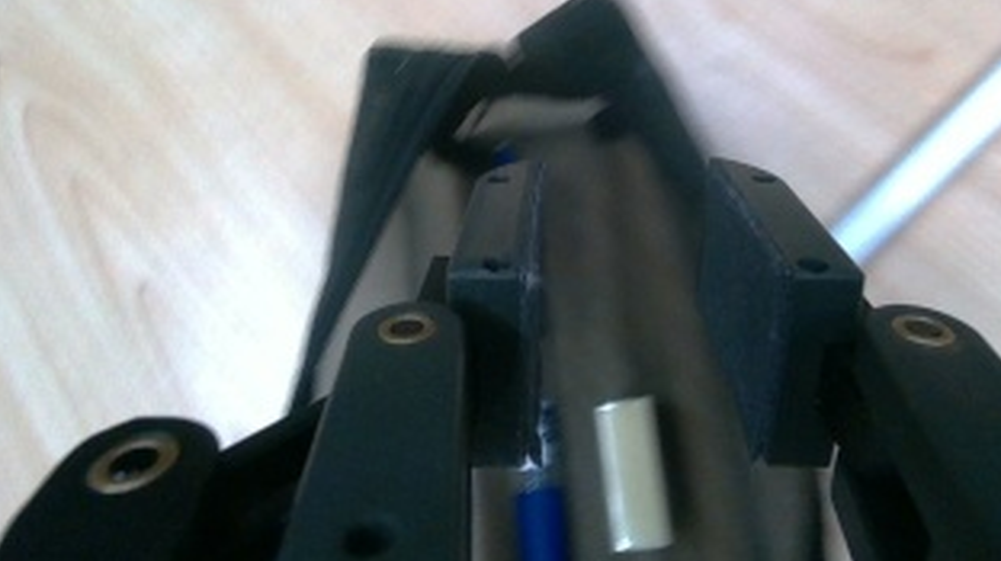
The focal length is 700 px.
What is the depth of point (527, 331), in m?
0.077
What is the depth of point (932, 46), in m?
0.211
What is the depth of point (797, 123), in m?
0.207
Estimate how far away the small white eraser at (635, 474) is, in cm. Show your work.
True span: about 1.4 cm
Edge pixels: (604, 479), (661, 471)
Span in pixels = sqrt((661 - 604)^2 + (479 - 471)^2) = 58 px
Distance from the camera = focal length * true span / span in pixels = 700 * 1.4 / 58 = 16.9 cm
